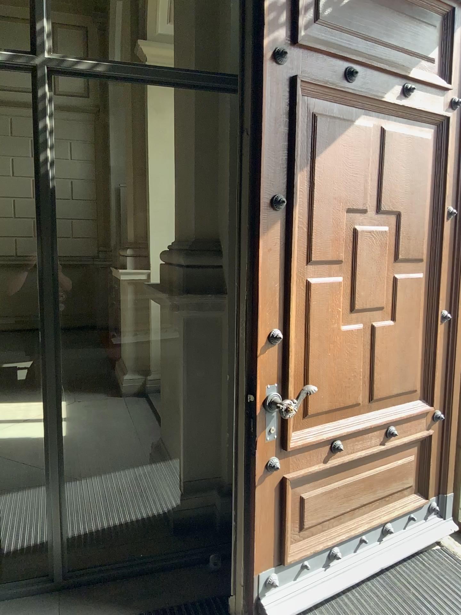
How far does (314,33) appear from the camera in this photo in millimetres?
1978

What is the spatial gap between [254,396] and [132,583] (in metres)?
1.16

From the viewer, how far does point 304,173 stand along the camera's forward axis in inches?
79.2

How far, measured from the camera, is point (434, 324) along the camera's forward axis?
2566 millimetres

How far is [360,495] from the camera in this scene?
2.41 meters

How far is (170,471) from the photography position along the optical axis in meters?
3.15

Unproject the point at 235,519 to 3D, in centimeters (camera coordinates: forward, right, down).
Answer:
(208, 2, 89)

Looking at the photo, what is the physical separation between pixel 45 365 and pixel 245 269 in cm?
101

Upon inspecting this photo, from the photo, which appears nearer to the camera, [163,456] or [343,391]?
[343,391]

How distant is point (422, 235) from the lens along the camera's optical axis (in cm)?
249

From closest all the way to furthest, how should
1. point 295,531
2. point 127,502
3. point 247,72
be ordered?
1. point 247,72
2. point 295,531
3. point 127,502

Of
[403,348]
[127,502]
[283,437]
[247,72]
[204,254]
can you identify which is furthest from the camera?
[127,502]

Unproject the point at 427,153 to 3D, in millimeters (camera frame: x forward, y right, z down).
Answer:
(2426, 938, -696)

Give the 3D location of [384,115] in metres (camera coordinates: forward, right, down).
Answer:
(2.23, 0.67, -0.81)

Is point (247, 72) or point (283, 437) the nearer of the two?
point (247, 72)

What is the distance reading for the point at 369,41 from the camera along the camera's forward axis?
7.02 feet

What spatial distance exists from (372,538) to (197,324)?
54.7 inches

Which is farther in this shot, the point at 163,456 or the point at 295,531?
the point at 163,456

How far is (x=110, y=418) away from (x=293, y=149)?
3.40 meters

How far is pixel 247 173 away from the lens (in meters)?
1.91

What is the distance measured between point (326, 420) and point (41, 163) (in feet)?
5.41

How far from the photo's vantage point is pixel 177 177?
321 cm

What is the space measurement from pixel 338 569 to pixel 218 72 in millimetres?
2500
